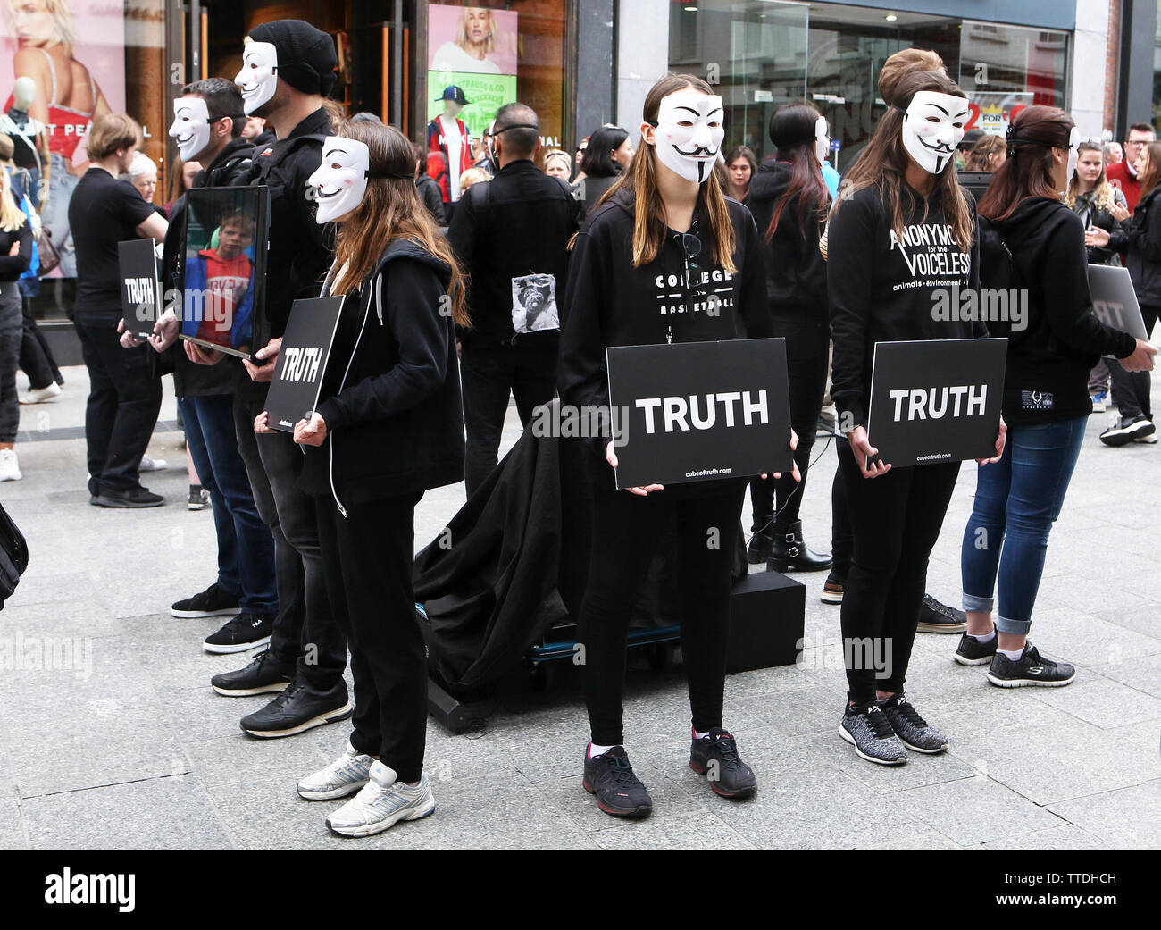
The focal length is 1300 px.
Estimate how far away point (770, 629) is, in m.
4.742
